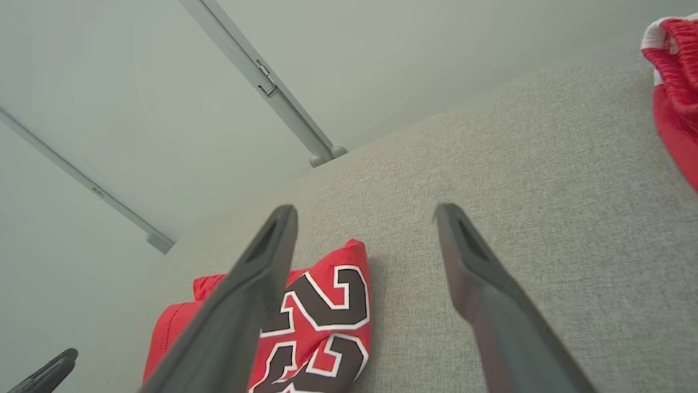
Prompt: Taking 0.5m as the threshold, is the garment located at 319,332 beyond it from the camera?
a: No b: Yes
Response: a: No

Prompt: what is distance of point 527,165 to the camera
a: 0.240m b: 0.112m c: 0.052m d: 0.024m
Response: a: 0.240m

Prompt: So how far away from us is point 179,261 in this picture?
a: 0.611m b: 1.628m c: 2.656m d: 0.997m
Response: a: 0.611m

